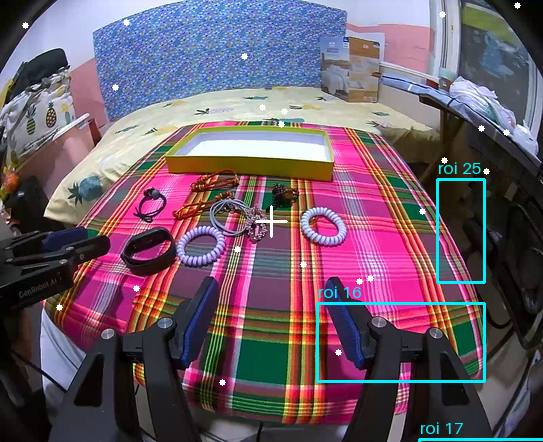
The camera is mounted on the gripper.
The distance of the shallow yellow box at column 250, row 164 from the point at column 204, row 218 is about 11.0 cm.
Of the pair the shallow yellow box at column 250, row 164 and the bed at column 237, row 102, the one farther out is the bed.
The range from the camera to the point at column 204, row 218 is 24.9 cm.
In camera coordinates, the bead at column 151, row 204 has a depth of 27.1 cm.
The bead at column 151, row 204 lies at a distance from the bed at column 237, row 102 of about 106.3 cm.
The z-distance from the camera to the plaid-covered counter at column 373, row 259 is 20.2 cm.
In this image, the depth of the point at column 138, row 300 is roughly 16.3 cm.
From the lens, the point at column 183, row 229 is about 23.5 cm away.
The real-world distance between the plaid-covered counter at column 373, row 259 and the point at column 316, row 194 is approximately 12.1 cm.
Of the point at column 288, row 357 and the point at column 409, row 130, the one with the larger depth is the point at column 409, row 130.
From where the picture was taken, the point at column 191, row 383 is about 11.5 cm away.
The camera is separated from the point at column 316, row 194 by 28.0 cm.
